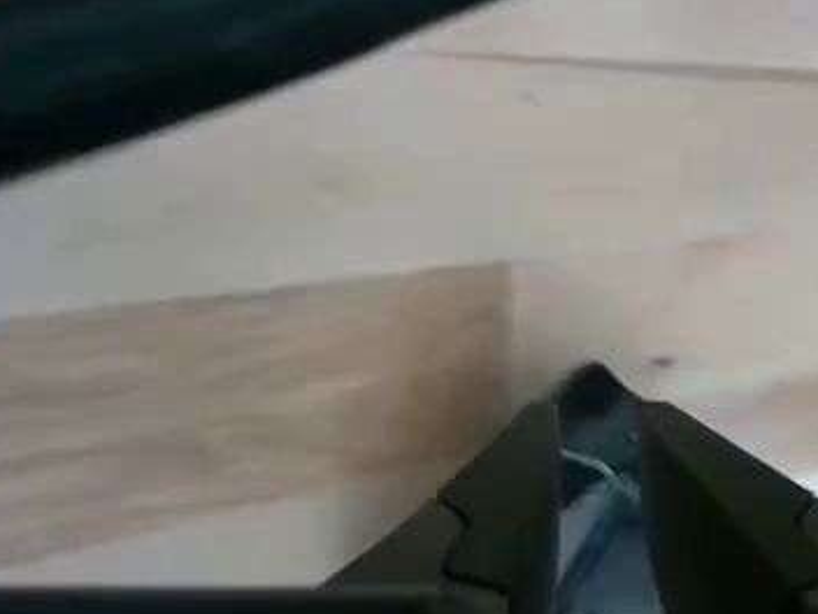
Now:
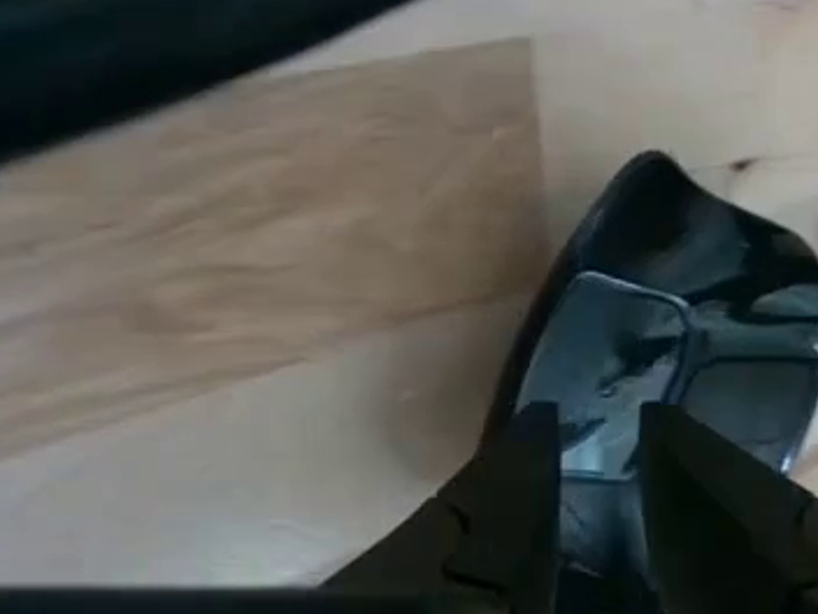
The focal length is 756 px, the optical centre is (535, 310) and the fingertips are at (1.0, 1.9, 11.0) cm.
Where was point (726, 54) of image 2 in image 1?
[661, 280]
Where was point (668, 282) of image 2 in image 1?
[598, 448]
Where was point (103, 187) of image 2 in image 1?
[176, 353]
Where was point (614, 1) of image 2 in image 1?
[578, 238]
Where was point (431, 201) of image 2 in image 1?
[420, 374]
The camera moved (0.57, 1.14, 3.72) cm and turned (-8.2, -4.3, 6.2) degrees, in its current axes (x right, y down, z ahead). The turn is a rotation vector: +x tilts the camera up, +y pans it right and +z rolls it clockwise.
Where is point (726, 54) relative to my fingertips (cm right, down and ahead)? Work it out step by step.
Same point in image 1: (661, 280)
Lens distortion: small
Corrected for the turn = (661, 280) rotated by (8.2, 4.3, -6.2) degrees = (713, 152)
Shift in y = 152 - 54 = 98 px
Pixels from centre = 152 - 310 = -158 px
Depth = (focal length · move down - pixels from centre · move ahead) / shift = (756 · 1.14 - (-158) · 3.72) / 98 = (861.84 - (-587.76)) / 98 = 1449.6 / 98 = 14.8 cm
Right of the camera = (x - centre x) · depth / focal length = (726 - 535) · 14.8 / 756 = 3.7 cm
Down from the camera = (y - centre y) · depth / focal length = (54 - 310) · 14.8 / 756 = -5.0 cm
Offset = (right, down, depth) - fingertips = (3.7, -5.0, 14.8) - (1.0, 1.9, 11.0) = (2.7, -6.9, 3.8) cm
Is that point where the fingertips would close? no
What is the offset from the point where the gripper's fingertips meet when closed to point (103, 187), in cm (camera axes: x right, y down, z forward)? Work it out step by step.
Same point in image 1: (176, 353)
Lens distortion: small
Corrected for the turn = (176, 353) rotated by (8.2, 4.3, -6.2) degrees = (244, 279)
Shift in x = 244 - 103 = 141 px
Pixels from centre = 244 - 535 = -291 px
Depth = (focal length · move right - pixels from centre · move ahead) / shift = (756 · 0.57 - (-291) · 3.72) / 141 = (430.92 - (-1082.52)) / 141 = 1513.44 / 141 = 10.7 cm
Right of the camera = (x - centre x) · depth / focal length = (103 - 535) · 10.7 / 756 = -6.1 cm
Down from the camera = (y - centre y) · depth / focal length = (187 - 310) · 10.7 / 756 = -1.7 cm
Offset = (right, down, depth) - fingertips = (-6.1, -1.7, 10.7) - (1.0, 1.9, 11.0) = (-7.1, -3.6, -0.3) cm
Is that point where the fingertips would close? no
